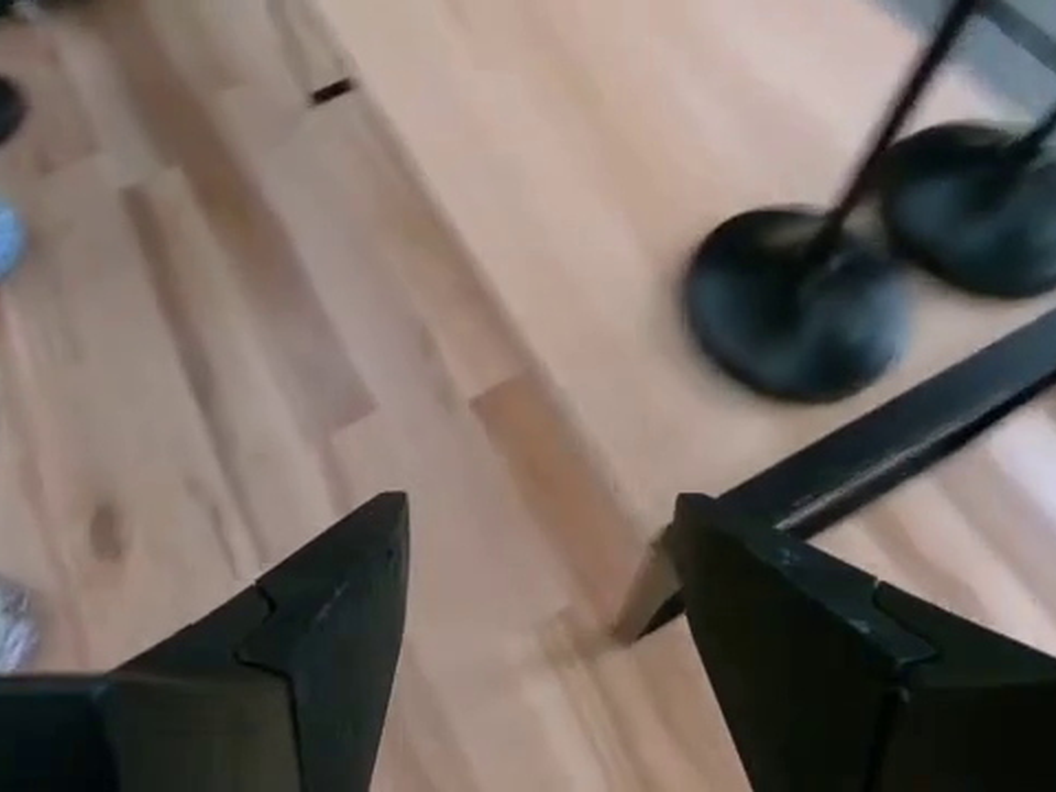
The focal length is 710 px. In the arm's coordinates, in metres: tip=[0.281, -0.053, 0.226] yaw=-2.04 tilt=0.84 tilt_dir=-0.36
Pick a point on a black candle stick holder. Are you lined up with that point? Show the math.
Black candle stick holder: at (988, 194)
Where the gripper would land, going straight down: (577, 676)
Gap right in the picture ≈ 0.137 m
Gap up in the picture ≈ 0.122 m
Picture right, in the arm's axes = (cos(yaw), sin(yaw)) = (cos(-2.04), sin(-2.04)) = (-0.452, -0.892)
Picture up, in the arm's axes = (-sin(yaw), cos(yaw)) = (0.892, -0.452)
Move = gap right × picture right + gap up × picture up = 0.137 × (-0.452, -0.892) + 0.122 × (0.892, -0.452) = (0.047, -0.177) m
Goal = tip + move = (0.281, -0.053) + (0.047, -0.177) = (0.328, -0.230) m
Distance to move = √(0.047² + (-0.177)²) = 0.183 m
Lined up (within 0.02 m)? 0.183 ≥ 0.02, so no
